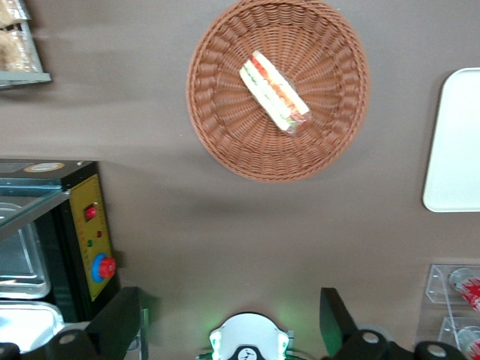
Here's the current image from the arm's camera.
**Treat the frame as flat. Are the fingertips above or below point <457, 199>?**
Below.

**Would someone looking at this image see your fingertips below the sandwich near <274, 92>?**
Yes.

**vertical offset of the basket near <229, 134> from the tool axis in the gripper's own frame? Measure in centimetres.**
9.2 centimetres up.

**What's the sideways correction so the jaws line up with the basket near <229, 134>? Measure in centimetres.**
3.2 centimetres left.

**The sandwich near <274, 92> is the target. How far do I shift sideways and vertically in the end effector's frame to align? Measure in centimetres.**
4.2 centimetres right; 15.2 centimetres up.

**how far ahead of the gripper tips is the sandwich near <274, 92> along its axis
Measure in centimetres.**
About 32.1 centimetres.

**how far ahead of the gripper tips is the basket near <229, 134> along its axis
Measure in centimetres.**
About 42.0 centimetres.

